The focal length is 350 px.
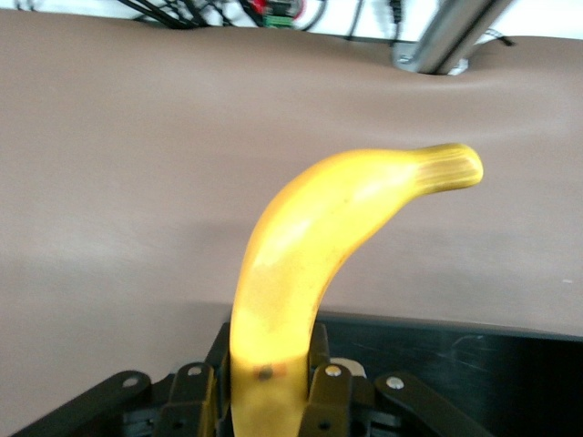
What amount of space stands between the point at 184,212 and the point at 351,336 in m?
0.208

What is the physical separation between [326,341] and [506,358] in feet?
0.966

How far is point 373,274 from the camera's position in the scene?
36.5 cm

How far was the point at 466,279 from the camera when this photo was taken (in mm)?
370

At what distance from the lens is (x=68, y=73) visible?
381 millimetres

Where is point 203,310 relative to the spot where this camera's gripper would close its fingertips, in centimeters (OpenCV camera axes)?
(-8.1, 2.6, 18.9)

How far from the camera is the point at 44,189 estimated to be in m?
0.362

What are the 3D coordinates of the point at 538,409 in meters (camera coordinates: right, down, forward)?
(0.237, 0.181, 0.340)

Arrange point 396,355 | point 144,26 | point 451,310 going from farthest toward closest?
point 144,26 → point 451,310 → point 396,355

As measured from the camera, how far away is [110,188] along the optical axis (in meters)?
0.365

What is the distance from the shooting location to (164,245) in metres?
0.360

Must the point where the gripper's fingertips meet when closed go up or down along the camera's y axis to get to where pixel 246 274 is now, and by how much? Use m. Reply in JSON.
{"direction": "up", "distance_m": 0.043}

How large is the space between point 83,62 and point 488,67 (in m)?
0.456

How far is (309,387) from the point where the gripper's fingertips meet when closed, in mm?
36

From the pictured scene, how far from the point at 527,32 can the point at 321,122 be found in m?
0.273

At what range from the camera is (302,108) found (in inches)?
15.20

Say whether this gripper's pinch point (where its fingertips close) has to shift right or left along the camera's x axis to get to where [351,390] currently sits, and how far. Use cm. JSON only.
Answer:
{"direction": "right", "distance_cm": 2.8}

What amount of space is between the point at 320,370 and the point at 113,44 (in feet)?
1.380

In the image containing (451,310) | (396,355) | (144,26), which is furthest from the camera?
(144,26)

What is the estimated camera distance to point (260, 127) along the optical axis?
381mm

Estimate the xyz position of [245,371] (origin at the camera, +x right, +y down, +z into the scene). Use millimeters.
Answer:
(-18, 55, 130)

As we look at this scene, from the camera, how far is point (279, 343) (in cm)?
12.8

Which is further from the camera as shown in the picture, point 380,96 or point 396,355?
point 380,96

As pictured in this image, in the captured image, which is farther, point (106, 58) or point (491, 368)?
point (106, 58)

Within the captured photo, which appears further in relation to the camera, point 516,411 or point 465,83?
point 465,83

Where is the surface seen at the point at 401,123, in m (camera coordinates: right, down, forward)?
(0.118, -0.110, 0.389)

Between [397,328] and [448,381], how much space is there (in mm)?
71
